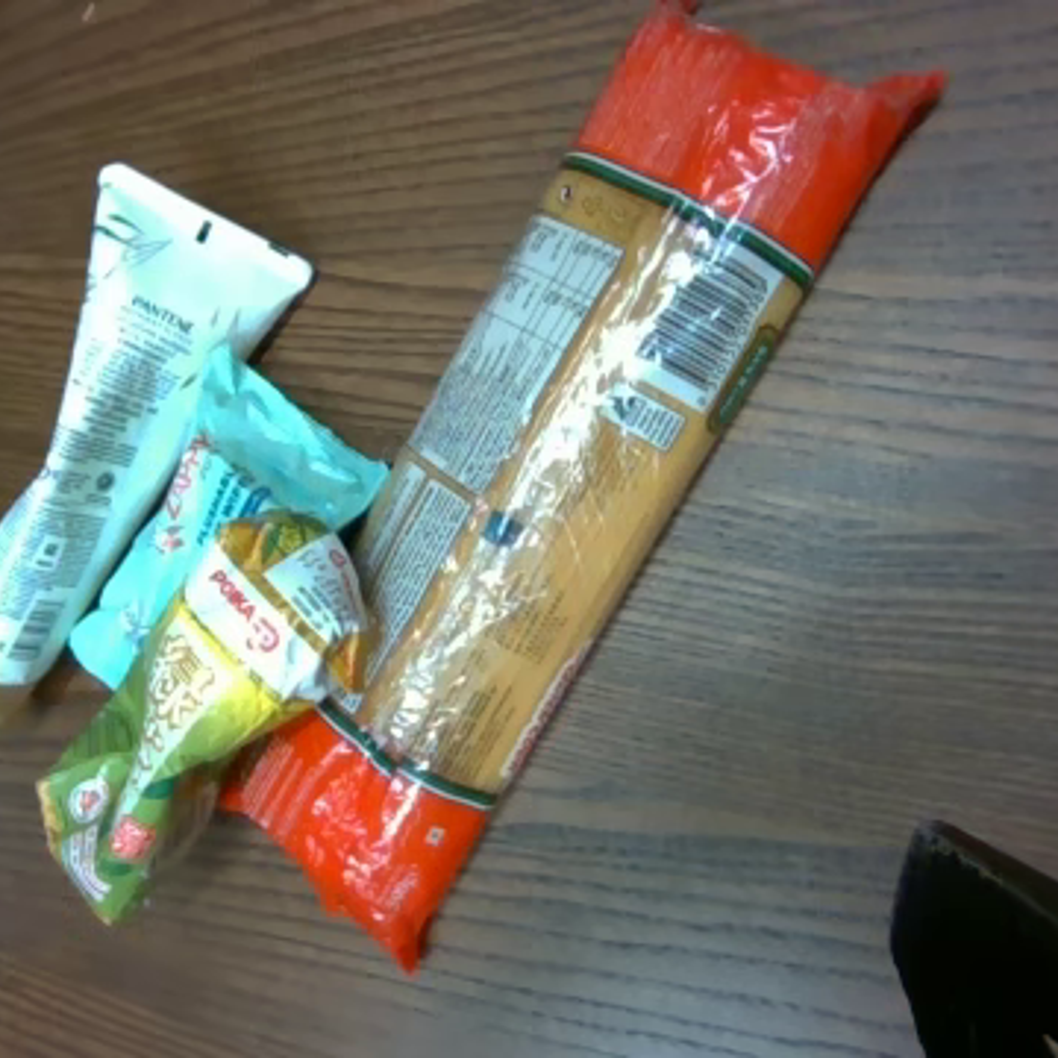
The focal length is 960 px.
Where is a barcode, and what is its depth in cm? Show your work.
Pixel: (703, 333)
Edges: (667, 388), (748, 259)
Apparent size = √((748 − 667)² + (388 − 259)²) = 152 px
Real size ≈ 4.1 cm
Distance from the camera = focal length × real size / apparent size = 960 × 4.1 / 152 = 25.9 cm
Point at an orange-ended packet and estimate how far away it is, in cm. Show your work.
Pixel: (736, 148)
Edges: (303, 868), (786, 64)
Apparent size = √((786 − 303)² + (868 − 64)²) = 938 px
Real size ≈ 27.1 cm
Distance from the camera = focal length × real size / apparent size = 960 × 27.1 / 938 = 27.7 cm
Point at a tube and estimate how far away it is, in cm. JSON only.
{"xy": [192, 283], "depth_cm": 32.5}
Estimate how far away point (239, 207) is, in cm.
36.0
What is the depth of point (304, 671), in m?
0.262
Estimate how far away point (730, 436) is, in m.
0.290
